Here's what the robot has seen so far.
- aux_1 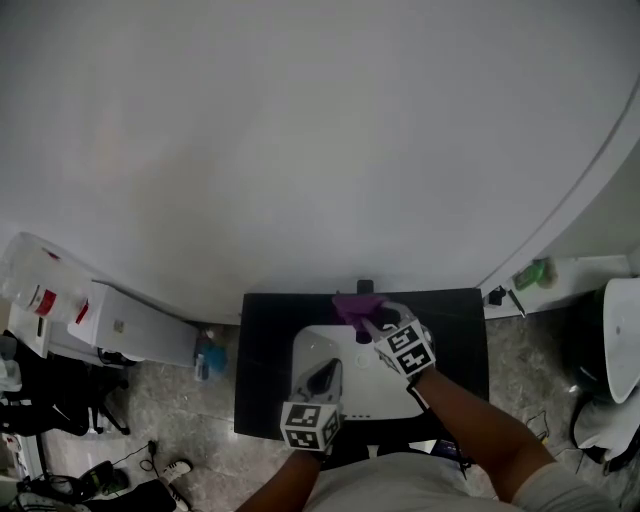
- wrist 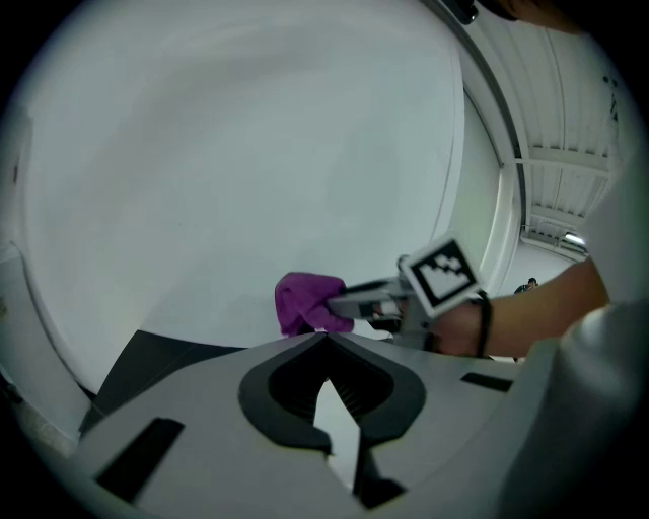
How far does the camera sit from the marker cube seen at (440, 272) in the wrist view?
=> 11.9 cm
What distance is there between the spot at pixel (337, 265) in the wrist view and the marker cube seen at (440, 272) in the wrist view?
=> 25.3 cm
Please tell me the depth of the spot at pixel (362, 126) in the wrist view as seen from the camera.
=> 27.5 cm
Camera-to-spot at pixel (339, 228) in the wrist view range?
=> 33.3 cm
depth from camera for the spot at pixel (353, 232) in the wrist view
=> 35.0 cm
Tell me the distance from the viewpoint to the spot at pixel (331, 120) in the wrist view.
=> 25.1 cm
